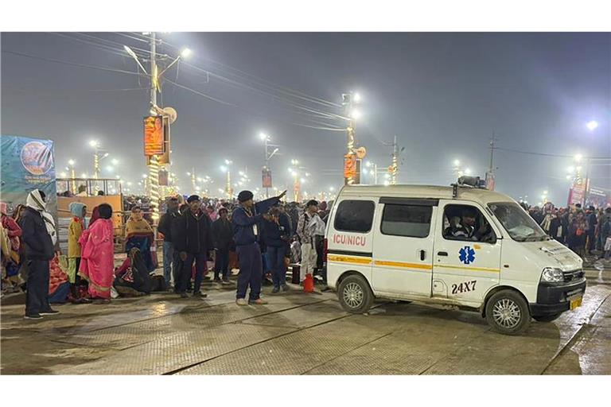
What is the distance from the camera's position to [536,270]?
6.80m

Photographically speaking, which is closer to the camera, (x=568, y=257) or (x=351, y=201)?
(x=568, y=257)

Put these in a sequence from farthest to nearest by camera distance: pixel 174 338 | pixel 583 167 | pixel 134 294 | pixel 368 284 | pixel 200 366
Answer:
pixel 583 167 > pixel 134 294 > pixel 368 284 > pixel 174 338 > pixel 200 366

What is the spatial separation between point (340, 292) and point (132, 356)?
380cm

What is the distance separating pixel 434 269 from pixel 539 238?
1.63 meters

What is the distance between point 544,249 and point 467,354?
79.0 inches

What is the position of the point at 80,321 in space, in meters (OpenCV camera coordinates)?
(-3.62, 1.91, 7.88)

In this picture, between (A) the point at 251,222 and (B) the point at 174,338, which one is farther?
(A) the point at 251,222

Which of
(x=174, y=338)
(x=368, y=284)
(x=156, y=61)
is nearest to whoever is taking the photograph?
(x=174, y=338)

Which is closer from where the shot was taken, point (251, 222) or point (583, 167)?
point (251, 222)

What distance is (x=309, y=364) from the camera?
5789 mm

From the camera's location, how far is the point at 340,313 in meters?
8.62

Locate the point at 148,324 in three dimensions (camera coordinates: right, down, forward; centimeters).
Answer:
(-248, 191, 771)

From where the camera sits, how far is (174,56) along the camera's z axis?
18000 millimetres

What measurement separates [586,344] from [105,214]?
8.29 m

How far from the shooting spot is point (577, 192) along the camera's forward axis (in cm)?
2639

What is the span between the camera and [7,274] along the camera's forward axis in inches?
401

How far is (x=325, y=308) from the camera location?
9055mm

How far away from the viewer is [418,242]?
777 centimetres

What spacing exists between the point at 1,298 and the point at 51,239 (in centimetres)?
232

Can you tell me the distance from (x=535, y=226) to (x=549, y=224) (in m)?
9.92

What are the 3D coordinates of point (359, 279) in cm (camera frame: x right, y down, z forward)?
(94, 131, 841)

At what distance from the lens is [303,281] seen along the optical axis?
11.3m
